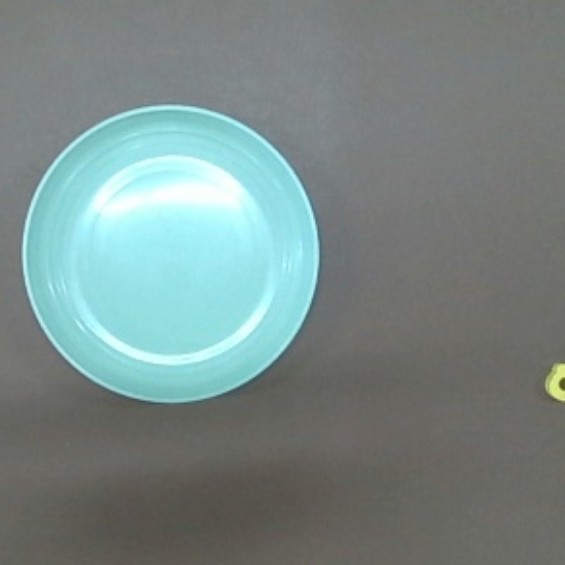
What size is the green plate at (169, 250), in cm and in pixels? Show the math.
Physical size ≈ 19.8 cm
Edge pixels: (170, 107), (170, 403)
Size in the image = 403 − 107 = 296 px
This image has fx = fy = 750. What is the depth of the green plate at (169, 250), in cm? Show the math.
Depth = focal length × physical size / size in the image = 750 × 19.8 / 296 = 50.2 cm
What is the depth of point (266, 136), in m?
0.516
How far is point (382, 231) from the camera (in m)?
0.525
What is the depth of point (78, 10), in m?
0.504
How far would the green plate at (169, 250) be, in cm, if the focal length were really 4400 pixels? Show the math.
Depth = focal length × physical size / size in the image = 4400 × 19.8 / 296 = 294.3 cm
